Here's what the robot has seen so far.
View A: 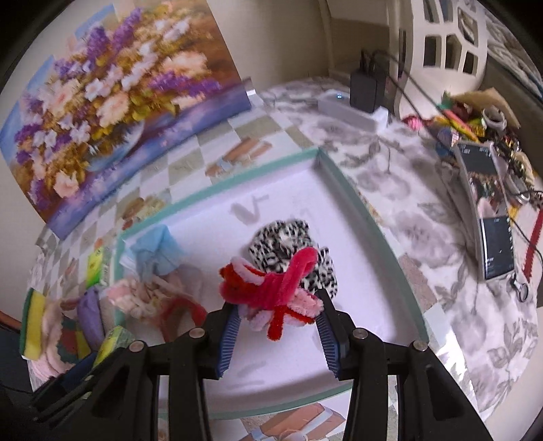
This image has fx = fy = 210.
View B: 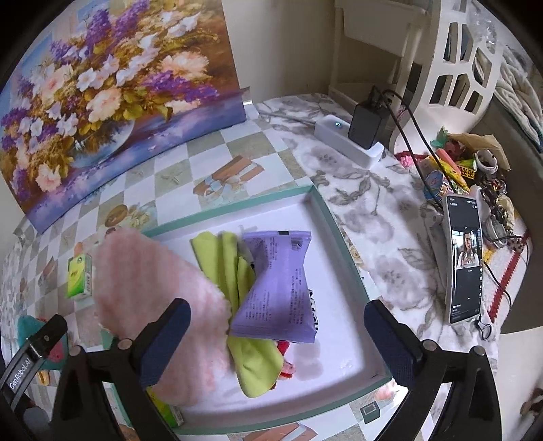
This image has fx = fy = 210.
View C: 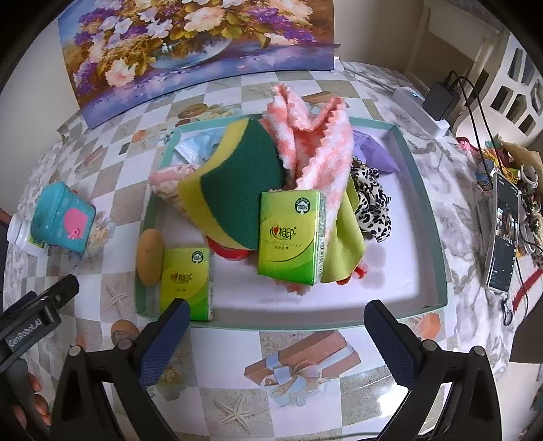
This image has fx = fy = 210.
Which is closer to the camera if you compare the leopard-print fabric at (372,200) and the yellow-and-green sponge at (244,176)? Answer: yellow-and-green sponge
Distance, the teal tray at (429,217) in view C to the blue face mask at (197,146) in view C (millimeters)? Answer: 263
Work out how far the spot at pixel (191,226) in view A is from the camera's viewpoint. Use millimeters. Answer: 245
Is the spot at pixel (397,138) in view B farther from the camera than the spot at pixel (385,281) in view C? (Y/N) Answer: Y
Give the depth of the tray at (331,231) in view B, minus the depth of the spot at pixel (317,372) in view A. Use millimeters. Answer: 76
